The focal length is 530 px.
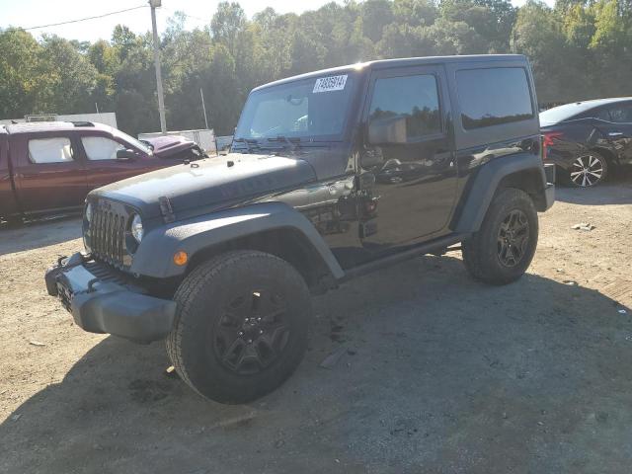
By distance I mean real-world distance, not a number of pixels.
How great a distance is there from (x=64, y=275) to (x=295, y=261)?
4.79 ft

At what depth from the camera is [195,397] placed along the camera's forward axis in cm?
324

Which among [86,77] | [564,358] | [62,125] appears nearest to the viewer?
[564,358]

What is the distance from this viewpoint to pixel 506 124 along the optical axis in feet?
15.0

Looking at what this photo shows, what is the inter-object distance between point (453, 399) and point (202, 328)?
1494mm

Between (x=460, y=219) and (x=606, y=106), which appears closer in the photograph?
(x=460, y=219)

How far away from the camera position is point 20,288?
17.9 ft

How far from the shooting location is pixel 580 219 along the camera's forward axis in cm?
714

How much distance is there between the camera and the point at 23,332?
14.2 feet

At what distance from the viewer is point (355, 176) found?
3.55 meters

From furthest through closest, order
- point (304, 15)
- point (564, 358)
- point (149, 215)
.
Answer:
point (304, 15) → point (564, 358) → point (149, 215)

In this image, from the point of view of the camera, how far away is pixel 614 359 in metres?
3.43

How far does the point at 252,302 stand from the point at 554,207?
20.9ft

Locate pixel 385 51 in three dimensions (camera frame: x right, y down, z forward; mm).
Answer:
(8974, -23868, 68188)

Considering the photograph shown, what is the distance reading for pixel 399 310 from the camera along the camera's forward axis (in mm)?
4410

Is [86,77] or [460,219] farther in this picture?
[86,77]

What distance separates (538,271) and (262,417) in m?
3.41

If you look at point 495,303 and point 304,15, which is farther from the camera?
point 304,15

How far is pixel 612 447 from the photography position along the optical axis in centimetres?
259

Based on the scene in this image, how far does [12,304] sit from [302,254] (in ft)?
10.4

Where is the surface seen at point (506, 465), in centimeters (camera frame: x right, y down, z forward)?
(89, 108, 249)

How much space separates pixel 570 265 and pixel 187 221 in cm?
411

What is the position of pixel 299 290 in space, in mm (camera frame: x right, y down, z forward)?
(-97, 320, 3146)
